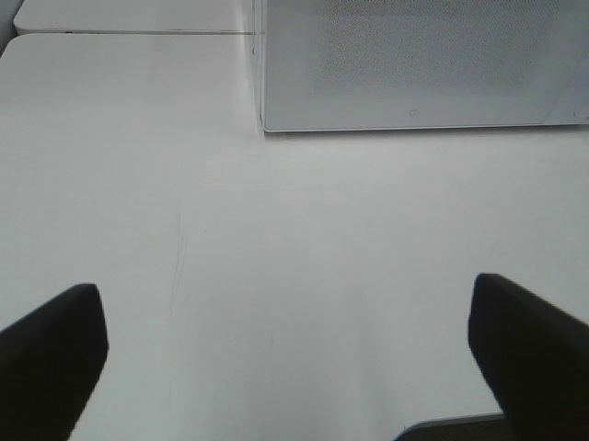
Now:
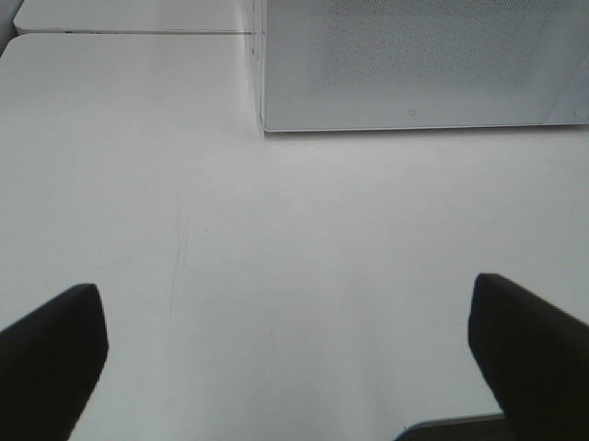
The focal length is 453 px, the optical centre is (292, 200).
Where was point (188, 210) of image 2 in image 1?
[188, 211]
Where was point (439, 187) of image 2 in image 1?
[439, 188]
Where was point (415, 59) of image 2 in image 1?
[415, 59]
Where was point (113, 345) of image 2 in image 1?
[113, 346]
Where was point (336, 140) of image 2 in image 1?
[336, 140]
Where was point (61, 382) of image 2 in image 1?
on the gripper
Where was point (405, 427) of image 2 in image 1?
[404, 427]
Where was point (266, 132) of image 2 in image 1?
[266, 132]
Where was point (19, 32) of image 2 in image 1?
[19, 32]
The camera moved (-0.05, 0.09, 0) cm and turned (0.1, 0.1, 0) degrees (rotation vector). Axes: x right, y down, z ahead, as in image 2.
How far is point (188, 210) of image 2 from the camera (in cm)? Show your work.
Match in image 1: (188, 211)
Lens distortion: small
Corrected for the turn = (188, 211) rotated by (-0.1, -0.1, 0) degrees = (187, 212)
Shift in y = 212 - 210 = 2 px, too small to triangulate
Estimated depth ~ 48.2 cm
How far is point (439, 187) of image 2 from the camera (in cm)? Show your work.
Match in image 1: (439, 188)
Lens distortion: small
Corrected for the turn = (439, 188) rotated by (-0.1, -0.1, 0) degrees = (438, 189)
Shift in y = 189 - 187 = 2 px, too small to triangulate
Estimated depth ~ 52.1 cm
